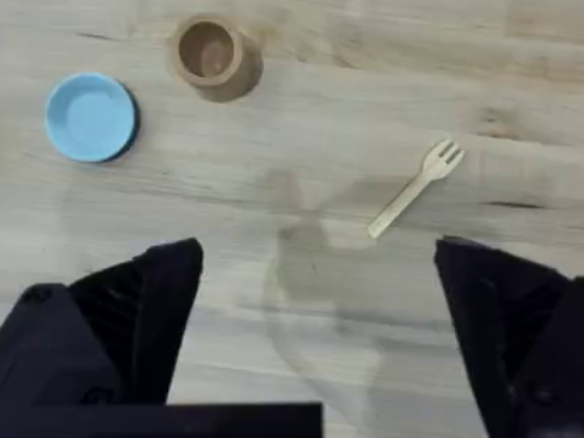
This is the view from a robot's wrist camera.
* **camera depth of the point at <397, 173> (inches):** 18.0
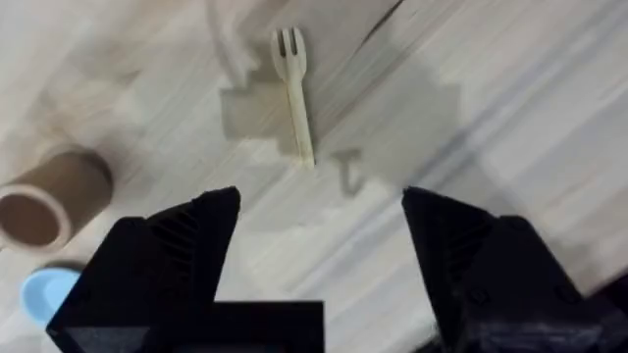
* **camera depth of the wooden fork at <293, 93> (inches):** 11.0
